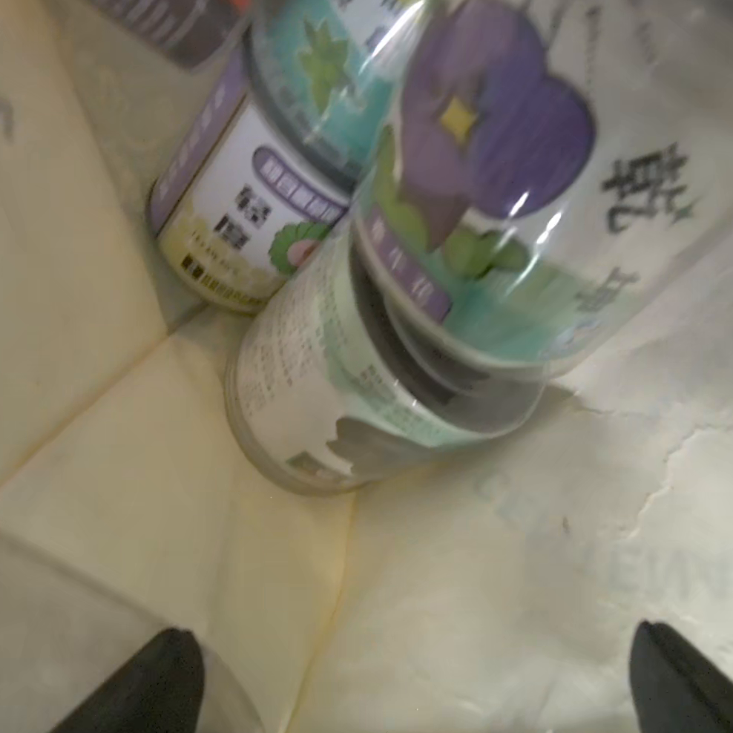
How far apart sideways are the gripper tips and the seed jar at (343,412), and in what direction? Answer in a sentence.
For the fingers to line up with the seed jar at (343,412), the hand should shift 2.2 centimetres to the left.
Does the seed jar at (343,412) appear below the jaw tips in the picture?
No.
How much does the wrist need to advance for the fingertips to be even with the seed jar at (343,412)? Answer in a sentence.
The approach-axis offset between the TCP and the seed jar at (343,412) is 6.4 centimetres.
